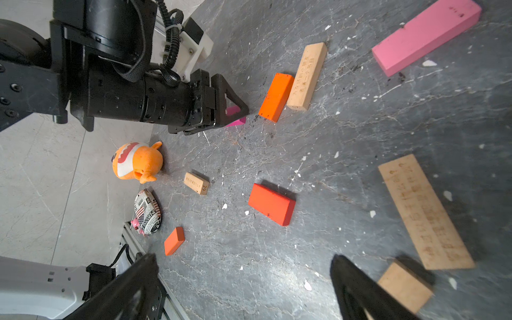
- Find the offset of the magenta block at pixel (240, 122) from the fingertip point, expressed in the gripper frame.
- left by 1.2 centimeters; up by 0.3 centimeters; forward by 24.2 centimeters
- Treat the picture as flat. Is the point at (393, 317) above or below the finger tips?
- below
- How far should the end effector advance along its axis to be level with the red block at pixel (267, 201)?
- 12.0 centimeters
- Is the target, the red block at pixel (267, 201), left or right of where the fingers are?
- right
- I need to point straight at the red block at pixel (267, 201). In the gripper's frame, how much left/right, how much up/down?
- right by 2.5 centimeters; down by 5.8 centimeters
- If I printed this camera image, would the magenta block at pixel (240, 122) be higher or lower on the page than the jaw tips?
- higher
